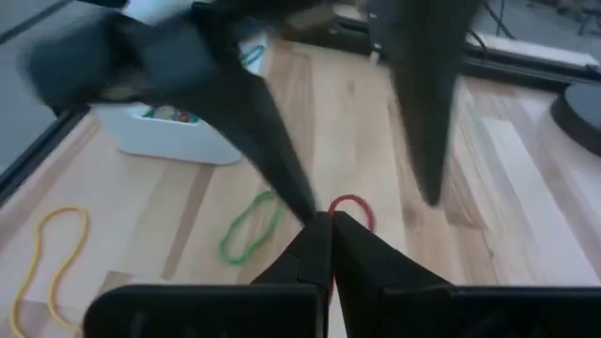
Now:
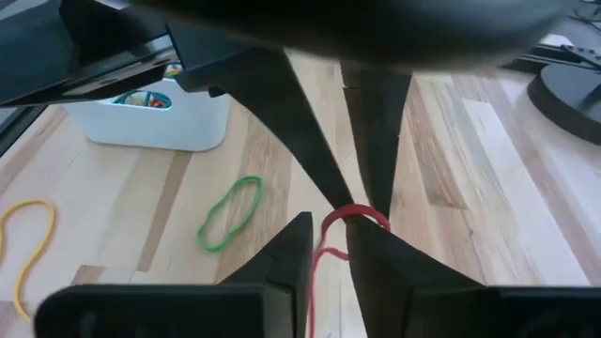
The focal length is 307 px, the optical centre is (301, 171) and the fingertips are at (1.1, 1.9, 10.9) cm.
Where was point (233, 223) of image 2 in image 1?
[253, 237]
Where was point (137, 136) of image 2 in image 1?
[163, 148]
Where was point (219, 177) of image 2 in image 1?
[241, 190]
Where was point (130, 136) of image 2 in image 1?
[159, 148]
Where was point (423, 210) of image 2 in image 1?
[441, 229]
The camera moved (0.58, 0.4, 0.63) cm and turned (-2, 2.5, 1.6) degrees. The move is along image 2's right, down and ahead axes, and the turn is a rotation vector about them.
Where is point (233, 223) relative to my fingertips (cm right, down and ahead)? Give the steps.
Same point in image 1: (253, 237)
Lens distortion: small
With the camera's turn undone = (253, 237) rotated by (2, -2.5, -1.6) degrees = (241, 228)
Disparity in x = 241 − 233 = 8 px, too small to triangulate
Estimated depth ≈ 23.9 cm
Right of the camera = (x − centre x) × depth / focal length = (233 − 301) × 23.9 / 307 = -5.3 cm
Down from the camera = (y − centre y) × depth / focal length = (223 − 171) × 23.9 / 307 = 4.0 cm
Offset = (right, down, depth) − fingertips = (-5.3, 4.0, 23.9) − (1.1, 1.9, 10.9) = (-6.4, 2.1, 13.0) cm
Between the fingers? no
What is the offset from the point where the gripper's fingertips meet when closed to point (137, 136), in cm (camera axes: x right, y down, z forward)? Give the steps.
Same point in image 1: (163, 148)
Lens distortion: small
With the camera's turn undone = (163, 148) rotated by (2, -2.5, -1.6) degrees = (145, 141)
Disparity in x = 145 − 137 = 8 px, too small to triangulate
Estimated depth ≈ 25.5 cm
Right of the camera ≈ -13.8 cm
Down from the camera ≈ -2.9 cm
Offset = (right, down, depth) − fingertips = (-13.8, -2.9, 25.5) − (1.1, 1.9, 10.9) = (-14.9, -4.8, 14.6) cm
Between the fingers? no
